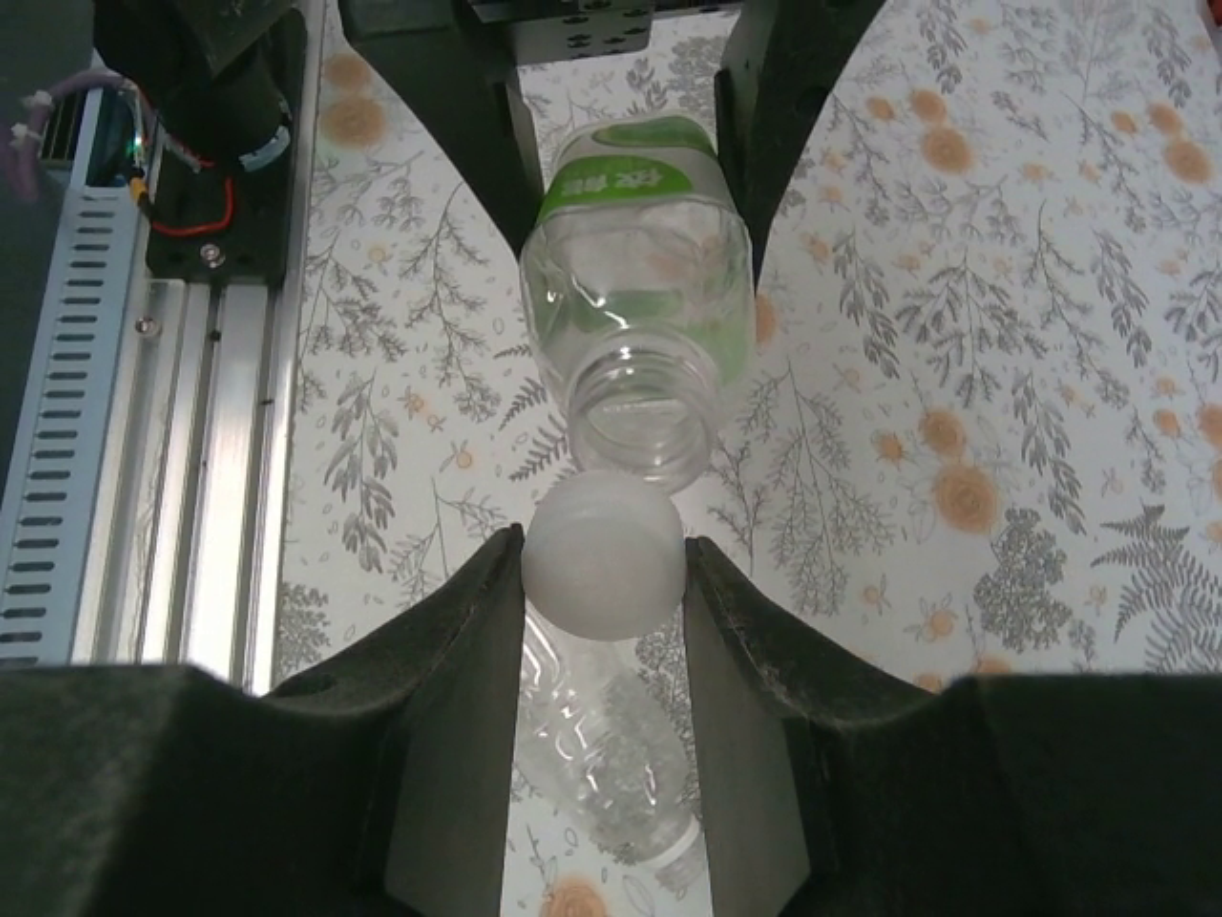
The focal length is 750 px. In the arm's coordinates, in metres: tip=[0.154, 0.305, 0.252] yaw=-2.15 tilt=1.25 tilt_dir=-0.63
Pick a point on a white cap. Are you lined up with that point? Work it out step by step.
White cap: pixel (606, 554)
Spot straight below the gripper: (605, 552)
Error right in the image ≈ -0.002 m
Error up in the image ≈ -0.004 m
Image right, in the arm's axes = (cos(yaw), sin(yaw)) = (cos(-2.15), sin(-2.15)) = (-0.547, -0.837)
Image up, in the arm's axes = (-sin(yaw), cos(yaw)) = (0.837, -0.547)
Move = error right × image right + error up × image up = -0.002 × (-0.547, -0.837) + (-0.004) × (0.837, -0.547) = (-0.002, 0.004) m
New position = tip + move = (0.154, 0.305) + (-0.002, 0.004) = (0.152, 0.309) m
Length of the move = √((-0.002)² + 0.004²) = 0.004 m
Lined up (within 0.02 m)? 0.004 < 0.02, so yes
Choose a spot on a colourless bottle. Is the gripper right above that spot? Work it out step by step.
Colourless bottle: pixel (615, 774)
Spot straight below the gripper: (605, 552)
Error right in the image ≈ 0.043 m
Error up in the image ≈ -0.047 m
Image right, in the arm's axes = (cos(yaw), sin(yaw)) = (cos(-2.15), sin(-2.15)) = (-0.547, -0.837)
Image up, in the arm's axes = (-sin(yaw), cos(yaw)) = (0.837, -0.547)
Move = error right × image right + error up × image up = 0.043 × (-0.547, -0.837) + (-0.047) × (0.837, -0.547) = (-0.063, -0.010) m
New position = tip + move = (0.154, 0.305) + (-0.063, -0.010) = (0.091, 0.295) m
Length of the move = √((-0.063)² + (-0.010)²) = 0.064 m
Lined up (within 0.02 m)? 0.064 ≥ 0.02, so no
